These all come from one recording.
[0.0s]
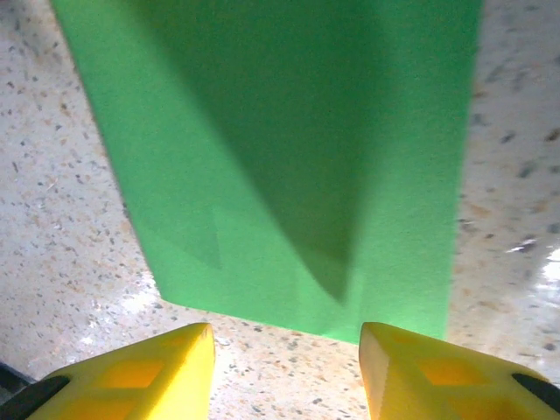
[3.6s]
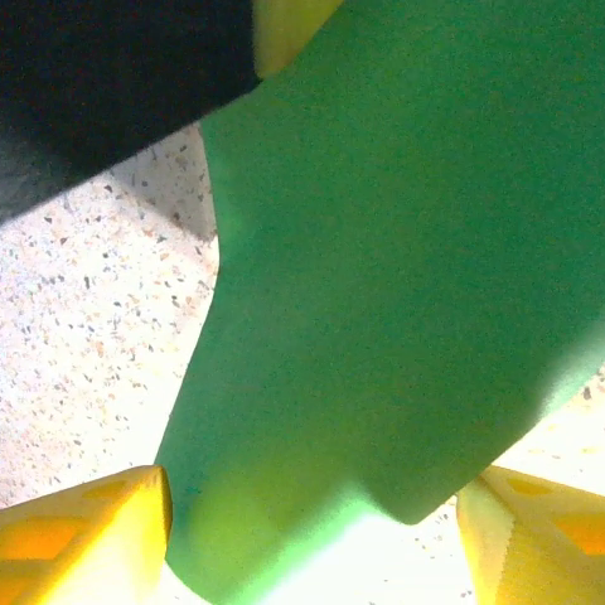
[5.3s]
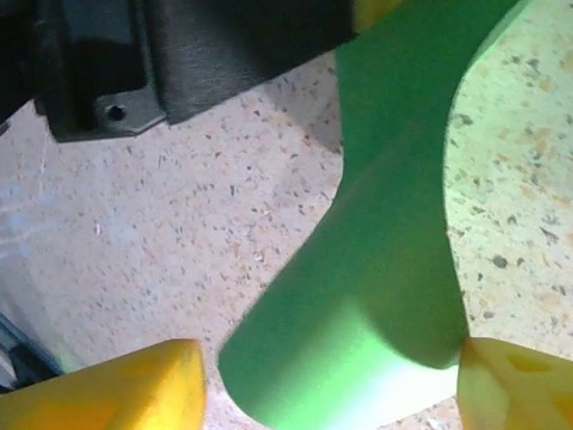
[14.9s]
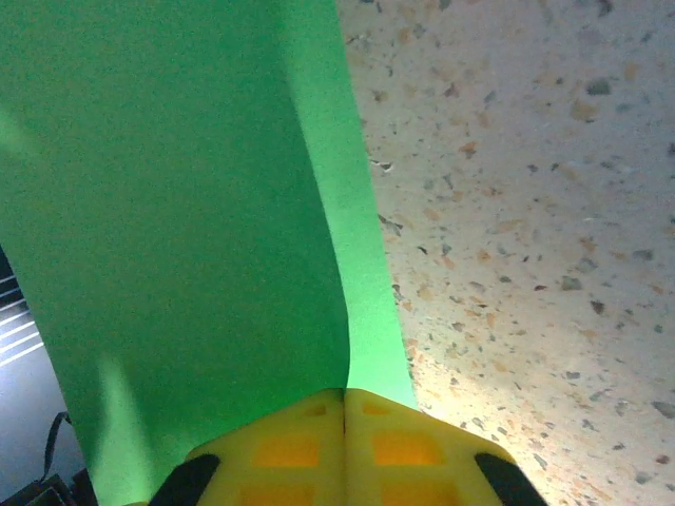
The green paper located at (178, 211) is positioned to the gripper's left.
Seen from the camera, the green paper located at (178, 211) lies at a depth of 8.9 centimeters.
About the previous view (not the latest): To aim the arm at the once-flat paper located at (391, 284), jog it 1.2 centimeters right and 0.3 centimeters up.
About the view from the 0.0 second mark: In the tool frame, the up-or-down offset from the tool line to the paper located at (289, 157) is 4.8 centimeters up.
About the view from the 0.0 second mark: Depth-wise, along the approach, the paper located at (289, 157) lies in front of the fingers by 1.1 centimeters.
